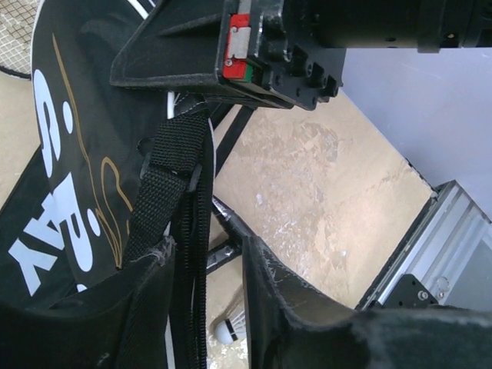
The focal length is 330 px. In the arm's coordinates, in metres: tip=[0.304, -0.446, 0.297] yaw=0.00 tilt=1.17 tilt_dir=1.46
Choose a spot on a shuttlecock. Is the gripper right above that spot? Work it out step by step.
Shuttlecock: at (231, 327)
Going straight down, the gripper lands at: (215, 243)
Error right in the picture ≈ 0.078 m
Error up in the picture ≈ -0.055 m
Picture right, in the arm's axes = (cos(yaw), sin(yaw)) = (cos(0.00), sin(0.00)) = (1.000, 0.000)
Picture up, in the arm's axes = (-sin(yaw), cos(yaw)) = (0.000, 1.000)
Move = error right · picture right + error up · picture up = 0.078 · (1.000, 0.000) + (-0.055) · (0.000, 1.000) = (0.078, -0.055) m
Goal = tip + move = (0.304, -0.446) + (0.078, -0.055) = (0.382, -0.501) m
Distance to move = √(0.078² + (-0.055)²) = 0.095 m
Lined up (within 0.02 m)? 0.095 ≥ 0.02, so no
